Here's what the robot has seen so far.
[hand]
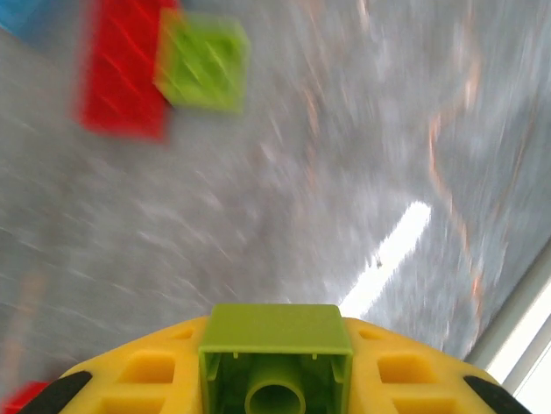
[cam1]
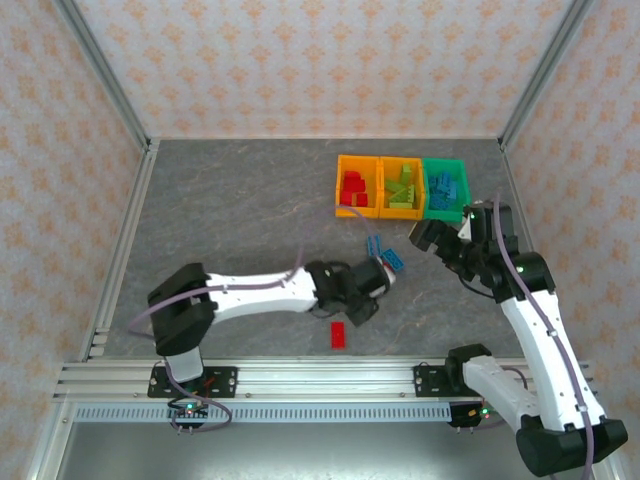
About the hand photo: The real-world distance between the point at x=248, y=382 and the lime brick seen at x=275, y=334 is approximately 1.3 cm.
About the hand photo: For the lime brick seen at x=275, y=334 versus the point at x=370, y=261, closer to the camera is the lime brick seen at x=275, y=334.
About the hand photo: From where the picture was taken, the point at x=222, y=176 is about 16.6 cm away.
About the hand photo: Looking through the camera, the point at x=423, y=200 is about 17.1 cm away.
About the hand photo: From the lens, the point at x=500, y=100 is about 17.4 cm away.
